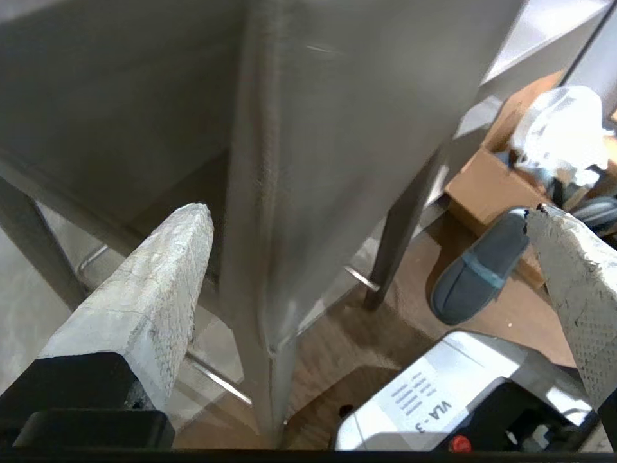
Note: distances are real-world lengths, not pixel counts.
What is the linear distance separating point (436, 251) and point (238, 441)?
2.049 feet

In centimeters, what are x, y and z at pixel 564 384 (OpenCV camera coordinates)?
(39.7, 23.7, 61.3)

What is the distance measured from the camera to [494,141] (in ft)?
2.947

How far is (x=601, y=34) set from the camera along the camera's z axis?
0.925 metres

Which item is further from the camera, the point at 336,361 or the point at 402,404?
the point at 336,361

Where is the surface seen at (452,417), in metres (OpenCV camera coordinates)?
(0.206, 0.266, 0.578)

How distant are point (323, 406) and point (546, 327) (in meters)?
0.564

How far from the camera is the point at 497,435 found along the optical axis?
560 mm

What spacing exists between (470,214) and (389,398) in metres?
0.485

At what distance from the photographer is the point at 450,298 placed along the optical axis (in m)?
0.877

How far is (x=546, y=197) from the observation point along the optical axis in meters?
0.855

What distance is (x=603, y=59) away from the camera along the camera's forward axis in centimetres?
94.4

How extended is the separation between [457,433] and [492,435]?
0.049 metres

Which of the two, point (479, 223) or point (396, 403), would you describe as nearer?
point (396, 403)

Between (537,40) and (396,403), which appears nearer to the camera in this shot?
(396,403)

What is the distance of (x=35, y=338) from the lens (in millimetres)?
815

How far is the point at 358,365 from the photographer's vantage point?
84.2cm

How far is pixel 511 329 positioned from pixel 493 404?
39.4 centimetres

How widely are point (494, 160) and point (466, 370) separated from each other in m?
0.486

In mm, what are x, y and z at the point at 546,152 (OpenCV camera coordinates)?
(526, -176, 887)

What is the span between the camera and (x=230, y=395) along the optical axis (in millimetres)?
787
